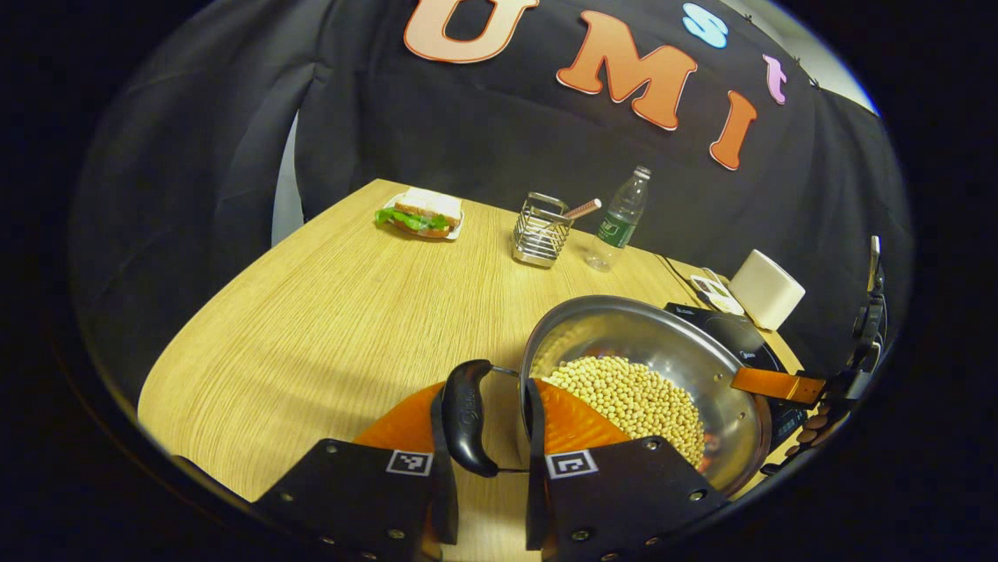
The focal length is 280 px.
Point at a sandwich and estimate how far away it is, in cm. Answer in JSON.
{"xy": [423, 213], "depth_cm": 40.3}
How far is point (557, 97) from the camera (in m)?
0.573
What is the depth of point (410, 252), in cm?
37.7
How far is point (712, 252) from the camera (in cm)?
74.7
